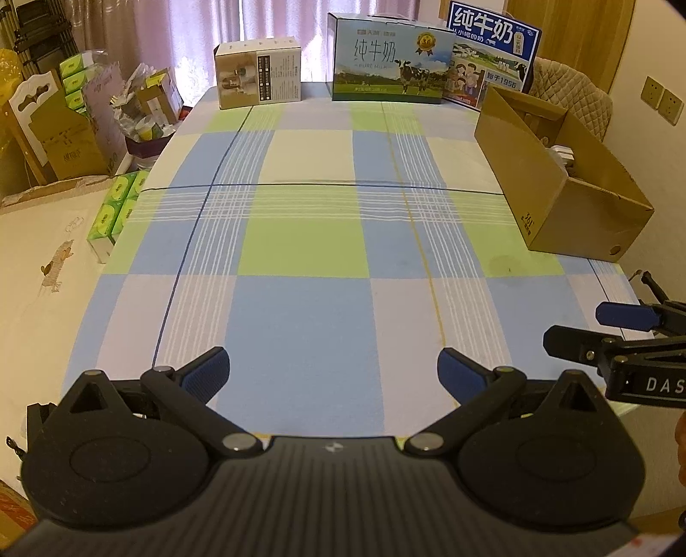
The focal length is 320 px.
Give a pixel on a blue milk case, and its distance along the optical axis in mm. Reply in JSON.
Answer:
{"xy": [492, 59], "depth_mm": 562}

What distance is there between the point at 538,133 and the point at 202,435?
0.764 metres

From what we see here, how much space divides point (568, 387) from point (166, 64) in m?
1.855

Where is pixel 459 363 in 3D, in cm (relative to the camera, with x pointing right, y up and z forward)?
(4.9, -3.5, 11.4)

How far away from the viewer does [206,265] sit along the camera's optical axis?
35.1 centimetres

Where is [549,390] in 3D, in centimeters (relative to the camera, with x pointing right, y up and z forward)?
(6.5, -3.6, 7.6)

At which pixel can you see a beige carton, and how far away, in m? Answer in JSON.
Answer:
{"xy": [258, 73], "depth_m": 0.558}

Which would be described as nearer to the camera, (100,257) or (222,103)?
(222,103)

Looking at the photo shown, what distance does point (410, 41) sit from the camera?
54.0 centimetres

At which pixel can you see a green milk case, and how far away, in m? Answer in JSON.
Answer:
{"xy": [387, 64], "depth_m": 0.582}

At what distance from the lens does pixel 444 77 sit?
2.024 ft

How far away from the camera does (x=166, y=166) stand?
0.478m

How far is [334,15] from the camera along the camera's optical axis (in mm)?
510

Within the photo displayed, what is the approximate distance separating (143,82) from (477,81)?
1.123m

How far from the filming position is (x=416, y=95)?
0.654 m

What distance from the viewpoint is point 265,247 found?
0.372 metres

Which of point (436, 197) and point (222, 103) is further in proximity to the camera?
point (222, 103)

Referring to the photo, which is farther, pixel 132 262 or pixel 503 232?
pixel 503 232

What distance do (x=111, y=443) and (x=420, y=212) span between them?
43.0 cm

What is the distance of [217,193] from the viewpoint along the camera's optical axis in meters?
0.435
